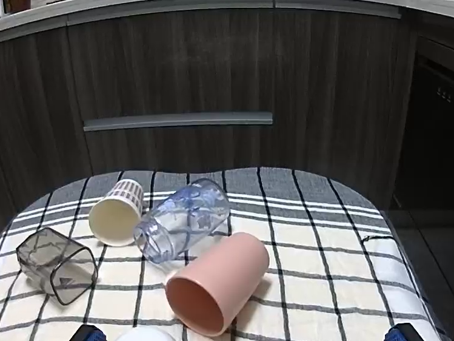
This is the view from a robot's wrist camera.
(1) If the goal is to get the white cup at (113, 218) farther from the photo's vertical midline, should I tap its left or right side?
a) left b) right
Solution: b
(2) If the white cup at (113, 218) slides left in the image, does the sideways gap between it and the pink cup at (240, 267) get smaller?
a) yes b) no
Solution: b
